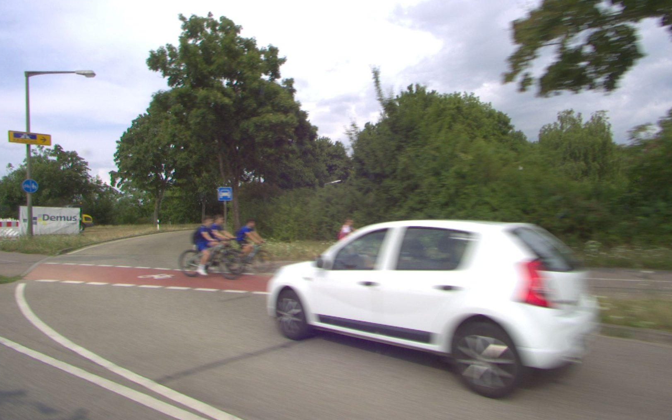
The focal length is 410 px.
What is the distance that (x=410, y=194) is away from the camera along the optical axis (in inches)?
648

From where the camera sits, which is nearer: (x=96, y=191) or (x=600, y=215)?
(x=600, y=215)

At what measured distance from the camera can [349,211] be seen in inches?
765

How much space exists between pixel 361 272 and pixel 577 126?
40.7m

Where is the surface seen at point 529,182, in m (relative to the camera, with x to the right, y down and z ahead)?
(6.53, -0.89, 13.69)

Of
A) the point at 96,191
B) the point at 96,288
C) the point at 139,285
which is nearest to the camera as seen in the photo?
the point at 96,288

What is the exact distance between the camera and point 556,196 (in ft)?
43.6

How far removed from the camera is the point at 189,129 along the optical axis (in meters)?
22.6

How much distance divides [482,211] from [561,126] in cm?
3189

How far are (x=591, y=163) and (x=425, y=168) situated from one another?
92.8 ft

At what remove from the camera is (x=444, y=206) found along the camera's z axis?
14.4 m

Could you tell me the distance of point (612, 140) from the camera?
35906 mm

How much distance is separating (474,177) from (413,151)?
2436 millimetres

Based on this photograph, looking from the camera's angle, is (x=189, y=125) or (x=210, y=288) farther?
(x=189, y=125)

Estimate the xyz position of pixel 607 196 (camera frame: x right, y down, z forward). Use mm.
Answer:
(9157, -442, 13644)

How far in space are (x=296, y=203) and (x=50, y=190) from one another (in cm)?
4817

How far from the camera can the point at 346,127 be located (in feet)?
54.5

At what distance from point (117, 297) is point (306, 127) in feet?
52.0

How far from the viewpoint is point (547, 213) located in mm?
12903

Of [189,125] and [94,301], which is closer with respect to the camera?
[94,301]

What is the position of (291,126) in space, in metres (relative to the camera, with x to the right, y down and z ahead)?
(-2.13, -3.84, 19.44)

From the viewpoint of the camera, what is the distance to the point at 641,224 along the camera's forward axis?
39.0 ft

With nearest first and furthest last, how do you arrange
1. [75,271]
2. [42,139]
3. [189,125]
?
[75,271]
[42,139]
[189,125]
